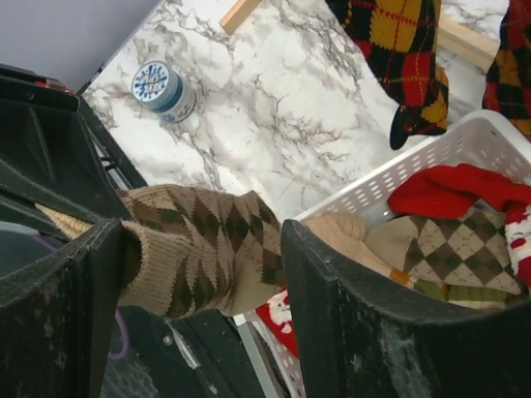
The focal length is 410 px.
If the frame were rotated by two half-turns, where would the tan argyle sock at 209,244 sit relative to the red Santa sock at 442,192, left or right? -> Left
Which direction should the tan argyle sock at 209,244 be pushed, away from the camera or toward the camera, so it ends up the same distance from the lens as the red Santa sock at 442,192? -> Away from the camera
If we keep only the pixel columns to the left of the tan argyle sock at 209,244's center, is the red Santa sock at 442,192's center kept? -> No
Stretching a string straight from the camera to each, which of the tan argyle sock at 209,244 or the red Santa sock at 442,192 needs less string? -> The tan argyle sock
